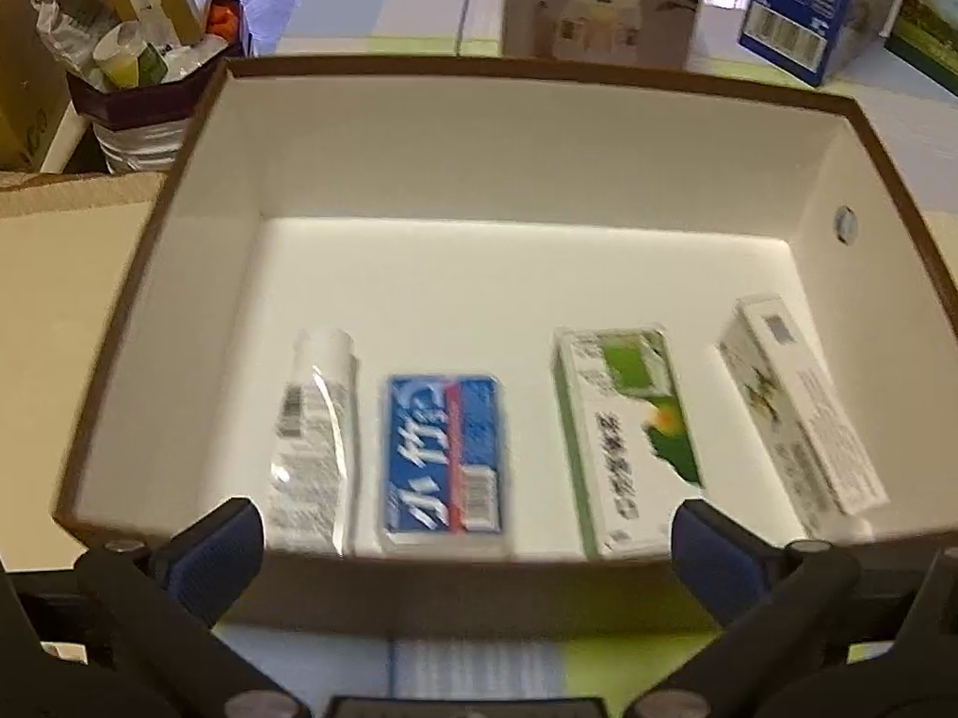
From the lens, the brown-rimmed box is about 31.5cm away.
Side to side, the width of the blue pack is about 4.9cm.
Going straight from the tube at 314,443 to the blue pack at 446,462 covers 6.3cm.
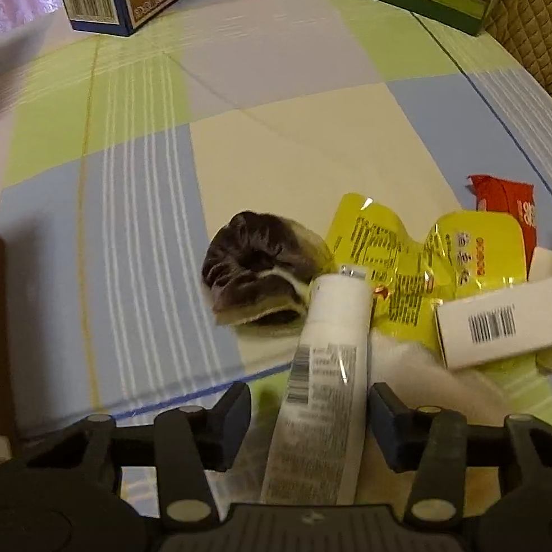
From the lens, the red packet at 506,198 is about 21.1cm away.
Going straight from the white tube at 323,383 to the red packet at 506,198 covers 14.3cm.
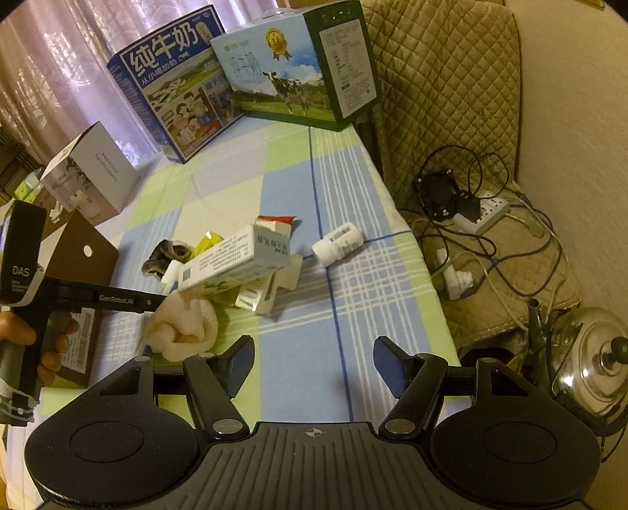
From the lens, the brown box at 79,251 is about 33.6cm away.
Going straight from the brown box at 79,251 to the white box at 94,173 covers 21.2cm.
